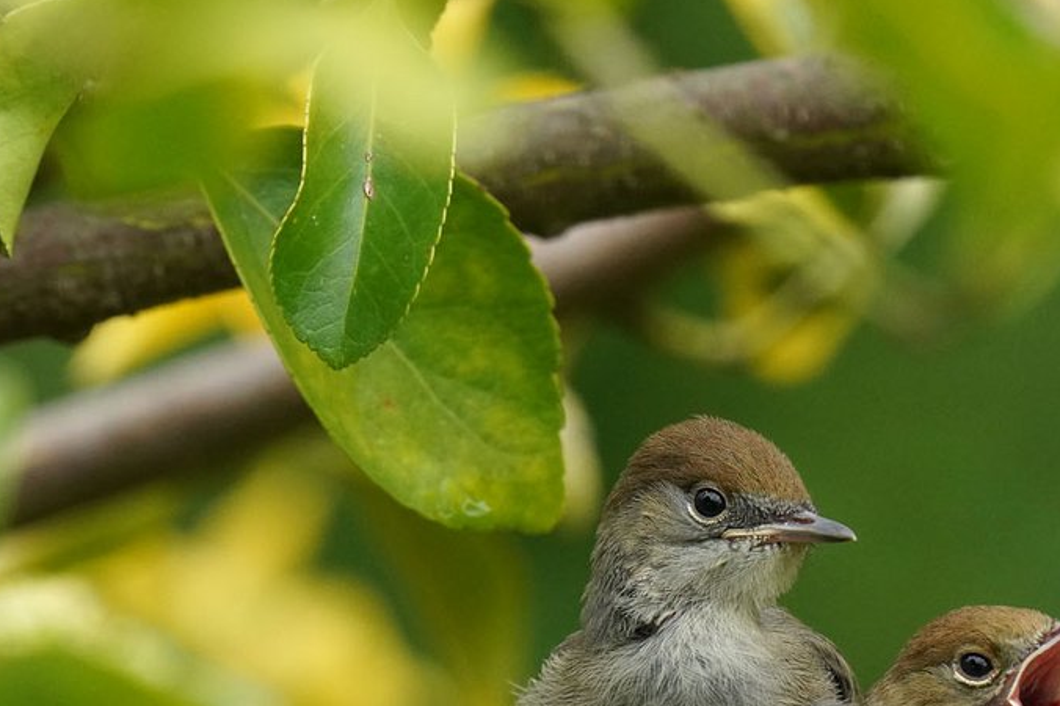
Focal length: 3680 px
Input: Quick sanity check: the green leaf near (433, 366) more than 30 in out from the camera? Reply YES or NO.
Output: NO
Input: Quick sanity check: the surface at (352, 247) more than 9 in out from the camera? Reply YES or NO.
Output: YES
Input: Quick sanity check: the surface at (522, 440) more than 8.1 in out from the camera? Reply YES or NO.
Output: YES
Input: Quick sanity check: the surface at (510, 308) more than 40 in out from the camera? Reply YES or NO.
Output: NO
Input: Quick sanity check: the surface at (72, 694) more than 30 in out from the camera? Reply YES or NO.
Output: NO
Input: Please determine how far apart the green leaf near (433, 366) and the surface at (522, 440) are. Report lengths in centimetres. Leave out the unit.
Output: 1.5
